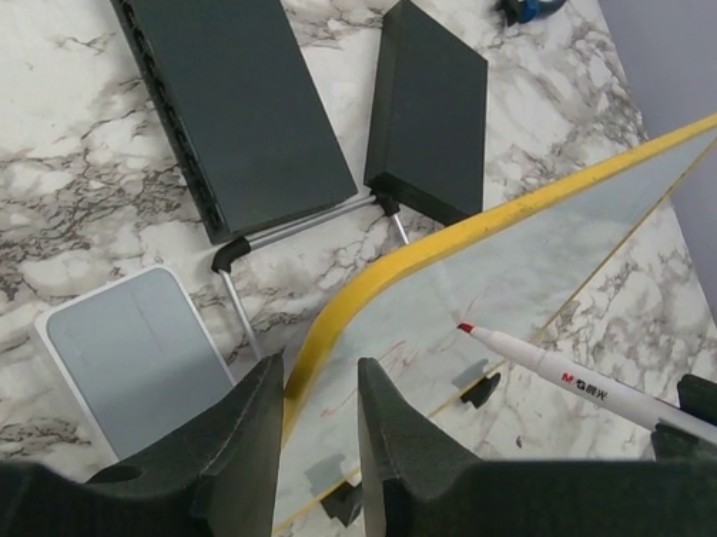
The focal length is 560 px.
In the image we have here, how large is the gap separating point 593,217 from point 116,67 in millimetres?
258

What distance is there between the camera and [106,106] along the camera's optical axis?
29.9cm

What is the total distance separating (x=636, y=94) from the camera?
760 millimetres

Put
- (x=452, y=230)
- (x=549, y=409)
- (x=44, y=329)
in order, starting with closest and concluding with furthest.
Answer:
1. (x=452, y=230)
2. (x=44, y=329)
3. (x=549, y=409)

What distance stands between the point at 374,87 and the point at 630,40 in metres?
0.495

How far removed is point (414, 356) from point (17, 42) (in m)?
0.251

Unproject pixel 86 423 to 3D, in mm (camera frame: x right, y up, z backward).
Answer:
(-122, -69, -242)

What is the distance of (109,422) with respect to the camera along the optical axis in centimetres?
24.4

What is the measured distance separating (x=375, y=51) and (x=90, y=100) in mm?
230

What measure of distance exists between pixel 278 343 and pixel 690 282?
613mm

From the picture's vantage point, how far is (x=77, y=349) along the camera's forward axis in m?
0.242

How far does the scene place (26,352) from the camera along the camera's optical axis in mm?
247

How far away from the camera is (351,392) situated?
0.605 ft

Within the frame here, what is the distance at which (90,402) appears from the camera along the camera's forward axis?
0.789 ft

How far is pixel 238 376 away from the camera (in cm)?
30.8

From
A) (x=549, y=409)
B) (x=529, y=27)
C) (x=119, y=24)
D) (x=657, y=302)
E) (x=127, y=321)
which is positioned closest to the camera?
(x=127, y=321)

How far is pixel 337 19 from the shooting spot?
1.398 ft

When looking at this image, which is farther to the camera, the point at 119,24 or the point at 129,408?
the point at 119,24

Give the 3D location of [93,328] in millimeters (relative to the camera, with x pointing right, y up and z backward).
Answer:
(-120, -27, -248)

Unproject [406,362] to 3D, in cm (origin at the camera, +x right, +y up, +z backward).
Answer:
(1.8, -3.5, -20.7)

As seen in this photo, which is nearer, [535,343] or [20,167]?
[20,167]

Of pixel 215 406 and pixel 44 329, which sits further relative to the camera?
pixel 44 329

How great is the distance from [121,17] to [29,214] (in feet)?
0.412
